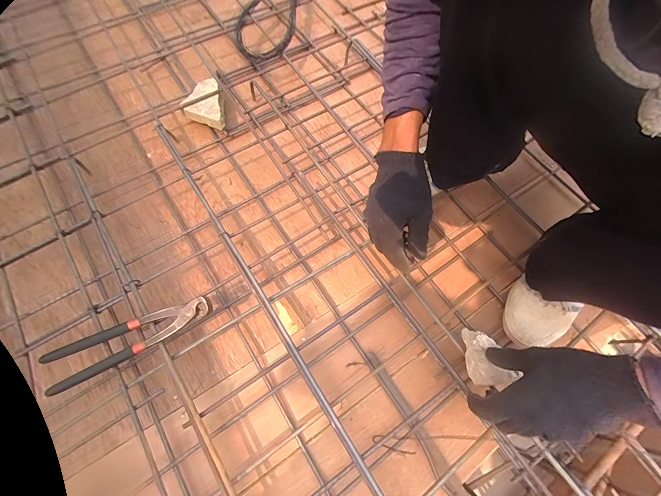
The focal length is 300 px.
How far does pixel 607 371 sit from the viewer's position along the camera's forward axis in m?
0.28

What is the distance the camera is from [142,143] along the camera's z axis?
621 millimetres

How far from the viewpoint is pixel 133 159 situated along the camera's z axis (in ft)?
1.93

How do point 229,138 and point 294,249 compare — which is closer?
point 294,249

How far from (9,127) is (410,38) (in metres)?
0.79

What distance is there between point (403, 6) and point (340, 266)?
0.36 meters

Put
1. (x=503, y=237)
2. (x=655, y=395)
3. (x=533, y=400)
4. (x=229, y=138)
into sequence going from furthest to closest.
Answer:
(x=229, y=138), (x=503, y=237), (x=533, y=400), (x=655, y=395)

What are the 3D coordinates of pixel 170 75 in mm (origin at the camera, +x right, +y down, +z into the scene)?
(-377, -407, 712)

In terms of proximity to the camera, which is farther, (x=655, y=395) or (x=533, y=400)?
(x=533, y=400)

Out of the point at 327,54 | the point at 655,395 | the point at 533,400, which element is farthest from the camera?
the point at 327,54

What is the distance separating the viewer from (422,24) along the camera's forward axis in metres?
0.35

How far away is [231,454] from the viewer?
41.1 cm

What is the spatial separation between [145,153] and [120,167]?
0.06 meters

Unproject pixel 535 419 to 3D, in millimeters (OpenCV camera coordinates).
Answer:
(211, 176, 310)

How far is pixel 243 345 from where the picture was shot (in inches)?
18.68

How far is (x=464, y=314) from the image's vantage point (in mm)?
492

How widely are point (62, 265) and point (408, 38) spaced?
64.6cm

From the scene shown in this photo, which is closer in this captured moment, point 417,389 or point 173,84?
point 417,389

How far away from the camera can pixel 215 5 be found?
0.79 m

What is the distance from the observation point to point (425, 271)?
1.727 ft

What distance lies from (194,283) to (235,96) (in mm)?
409

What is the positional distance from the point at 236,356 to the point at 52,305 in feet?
0.99

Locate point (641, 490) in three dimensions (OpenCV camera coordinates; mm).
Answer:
(451, 351, 436)
